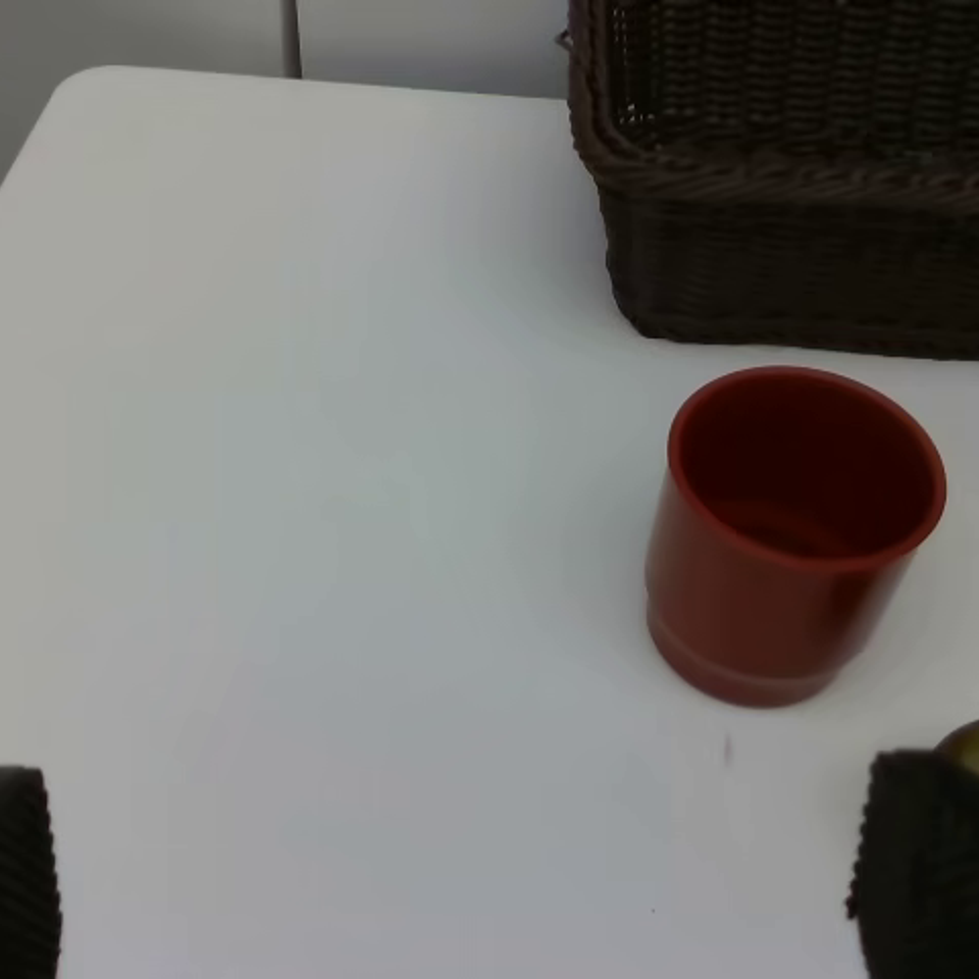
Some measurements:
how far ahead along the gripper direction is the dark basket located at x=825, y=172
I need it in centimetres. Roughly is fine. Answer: 34 cm
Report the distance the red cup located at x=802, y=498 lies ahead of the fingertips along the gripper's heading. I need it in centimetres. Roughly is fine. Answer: 29 cm
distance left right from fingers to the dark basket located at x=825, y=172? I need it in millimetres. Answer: right: 139 mm
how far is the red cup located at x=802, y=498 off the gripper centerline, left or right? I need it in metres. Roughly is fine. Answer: right: 0.13 m
